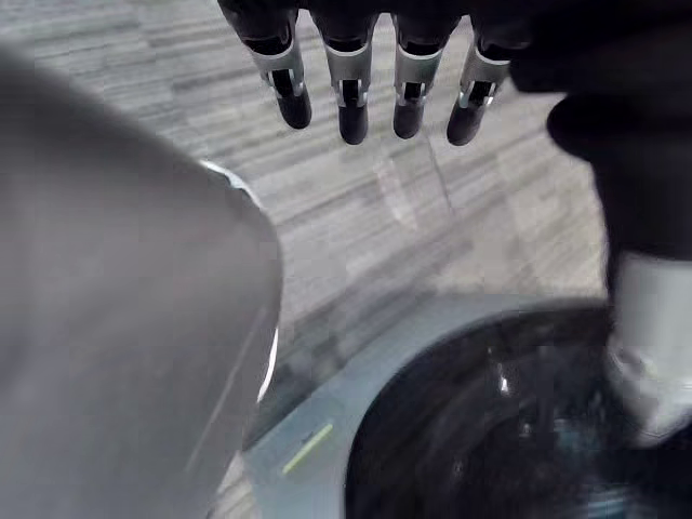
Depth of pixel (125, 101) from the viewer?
50.0 centimeters.
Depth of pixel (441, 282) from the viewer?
80.3 centimeters.
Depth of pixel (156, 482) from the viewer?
14.6 centimeters.
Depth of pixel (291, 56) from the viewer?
10.6 centimeters.
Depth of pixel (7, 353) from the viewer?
9.1 centimeters.
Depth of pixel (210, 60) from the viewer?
56.4 centimeters.
